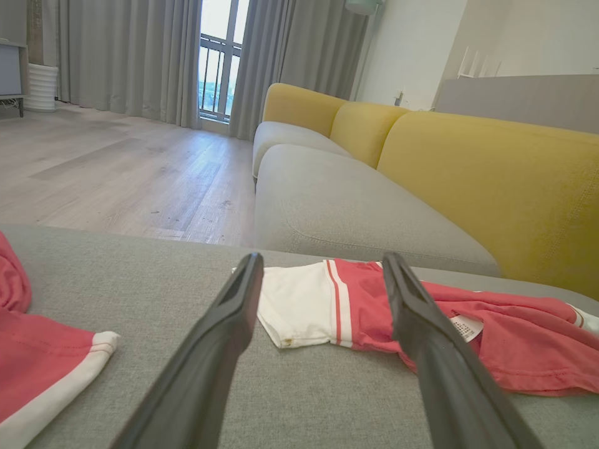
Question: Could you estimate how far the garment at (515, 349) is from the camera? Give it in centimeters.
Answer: About 25.6 cm.

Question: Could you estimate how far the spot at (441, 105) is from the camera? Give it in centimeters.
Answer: About 171.6 cm.

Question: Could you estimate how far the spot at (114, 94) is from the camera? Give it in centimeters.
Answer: About 328.0 cm.

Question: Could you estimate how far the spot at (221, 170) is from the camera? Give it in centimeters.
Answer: About 214.1 cm.

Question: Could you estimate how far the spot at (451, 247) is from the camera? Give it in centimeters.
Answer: About 67.7 cm.

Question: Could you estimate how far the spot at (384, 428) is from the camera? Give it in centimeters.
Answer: About 19.3 cm.

